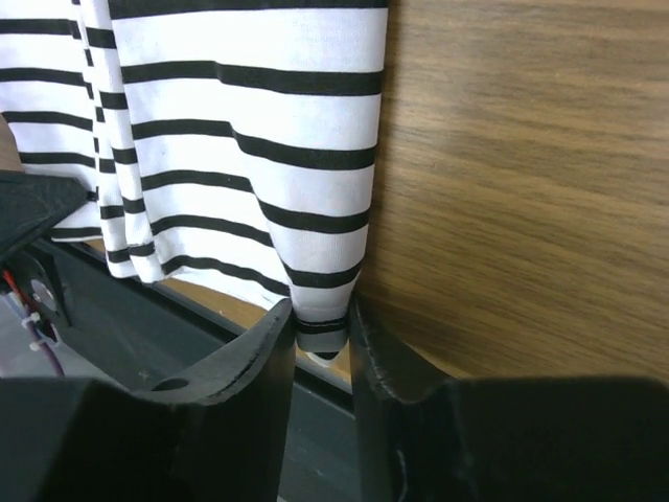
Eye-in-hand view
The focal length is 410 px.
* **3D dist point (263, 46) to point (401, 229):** 6 centimeters
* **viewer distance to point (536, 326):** 12 centimeters
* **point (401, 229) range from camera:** 13 centimeters
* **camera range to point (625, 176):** 9 centimeters
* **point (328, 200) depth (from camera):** 12 centimeters
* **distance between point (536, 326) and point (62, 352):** 42 centimeters
